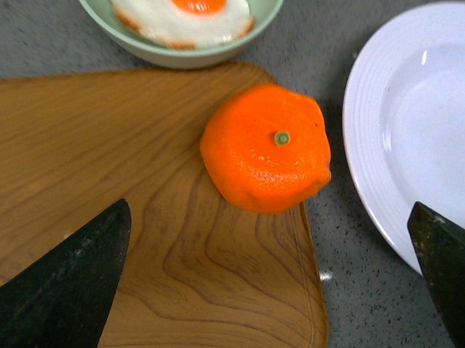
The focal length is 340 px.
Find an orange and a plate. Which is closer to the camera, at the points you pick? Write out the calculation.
Orange: pixel (265, 145), depth ≈ 16.6 cm
Plate: pixel (423, 108), depth ≈ 25.6 cm
Depths: 16.6 < 25.6
Answer: orange
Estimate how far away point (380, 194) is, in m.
0.205
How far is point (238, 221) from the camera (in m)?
0.209
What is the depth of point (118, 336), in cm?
18.1
